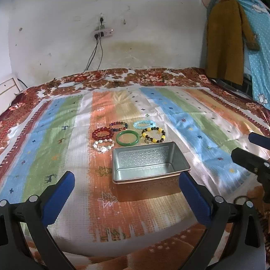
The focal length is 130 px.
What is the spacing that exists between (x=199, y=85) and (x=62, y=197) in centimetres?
125.0

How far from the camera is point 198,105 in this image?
0.66 m

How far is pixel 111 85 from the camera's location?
0.89 meters

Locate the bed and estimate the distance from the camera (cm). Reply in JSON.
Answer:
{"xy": [197, 116], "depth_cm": 54.7}

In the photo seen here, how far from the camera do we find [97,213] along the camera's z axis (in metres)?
0.20

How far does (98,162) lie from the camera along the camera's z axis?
0.32 metres

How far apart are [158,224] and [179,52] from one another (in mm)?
1460

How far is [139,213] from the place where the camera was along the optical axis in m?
0.21

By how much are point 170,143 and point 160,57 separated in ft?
3.83

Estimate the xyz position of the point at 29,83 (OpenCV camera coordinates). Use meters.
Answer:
(-1.053, -0.535, 0.875)

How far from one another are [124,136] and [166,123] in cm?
18.0

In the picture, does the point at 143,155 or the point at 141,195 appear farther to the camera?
the point at 143,155

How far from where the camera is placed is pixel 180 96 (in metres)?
0.76

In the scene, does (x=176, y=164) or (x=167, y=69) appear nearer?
(x=176, y=164)

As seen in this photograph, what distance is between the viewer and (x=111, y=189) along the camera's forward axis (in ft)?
0.84

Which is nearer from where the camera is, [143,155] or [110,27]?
[143,155]

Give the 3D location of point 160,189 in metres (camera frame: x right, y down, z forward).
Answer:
(0.049, 0.103, 0.222)

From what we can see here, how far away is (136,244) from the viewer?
15.4cm
